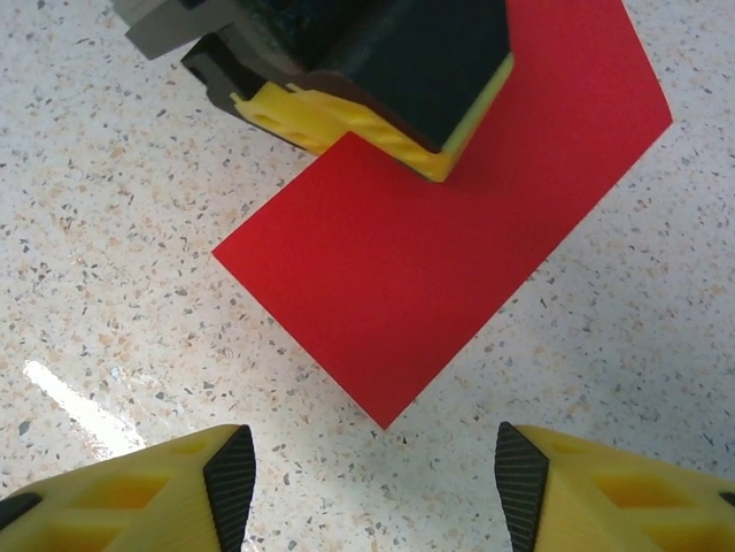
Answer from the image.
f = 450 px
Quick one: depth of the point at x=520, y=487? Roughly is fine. Estimated at 3 inches.
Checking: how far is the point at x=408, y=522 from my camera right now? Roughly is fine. Estimated at 7 inches.
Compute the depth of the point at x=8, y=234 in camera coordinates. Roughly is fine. It's about 7 inches away.
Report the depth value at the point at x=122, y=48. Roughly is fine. I'd estimate 8 inches.
